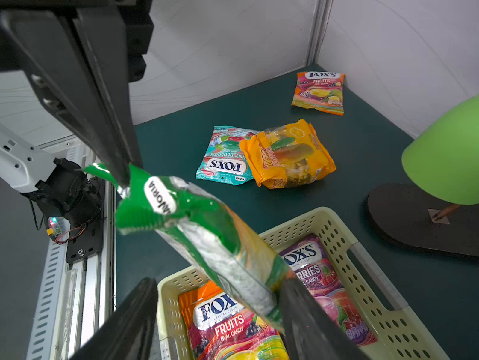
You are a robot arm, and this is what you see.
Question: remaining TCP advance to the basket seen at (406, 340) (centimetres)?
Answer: 8.1 centimetres

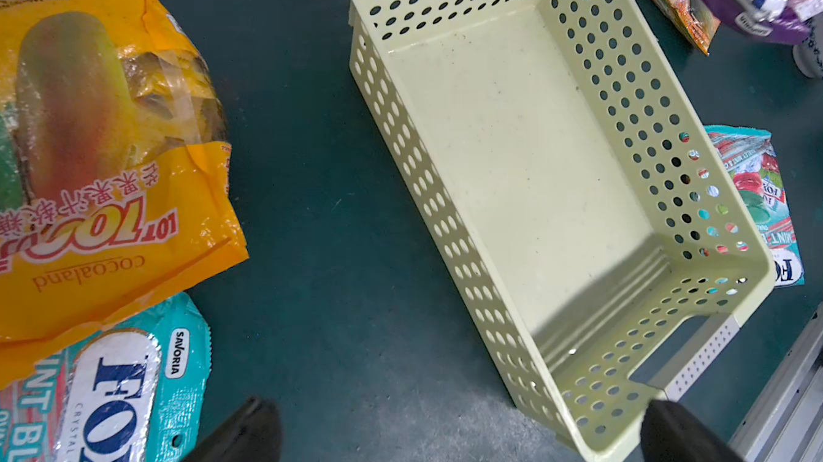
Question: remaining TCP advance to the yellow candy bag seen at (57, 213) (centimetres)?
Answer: 10.3 centimetres

